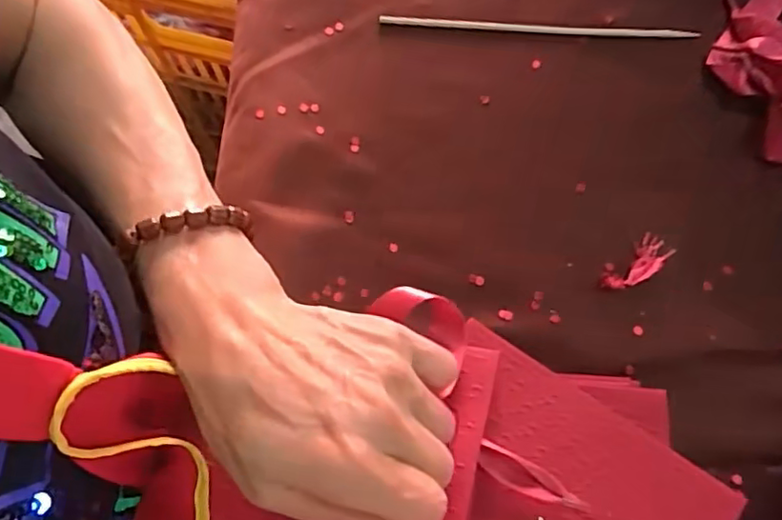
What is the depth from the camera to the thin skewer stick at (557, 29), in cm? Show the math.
Opposite edges: (377, 21), (700, 38)
Physical size across the view: about 20.7 cm
Size in pixels = sqrt((700 - 377)^2 + (38 - 21)^2) = 323 px
Focal length: about 610 px
Depth = focal length * physical size / size in pixels = 610 * 20.7 / 323 = 39.1 cm
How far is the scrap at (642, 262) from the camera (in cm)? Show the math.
Opposite edges: (602, 288), (664, 240)
Physical size across the view: about 4.6 cm
Size in pixels = sqrt((664 - 602)^2 + (288 - 240)^2) = 78 px
Depth = focal length * physical size / size in pixels = 610 * 4.6 / 78 = 36.0 cm
